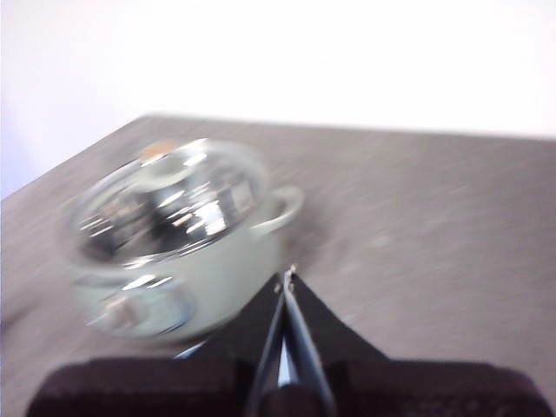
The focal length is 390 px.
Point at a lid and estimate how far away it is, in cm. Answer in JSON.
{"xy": [176, 199], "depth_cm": 53.9}
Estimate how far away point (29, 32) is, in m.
1.046
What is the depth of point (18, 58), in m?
1.127
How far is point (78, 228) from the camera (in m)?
0.448
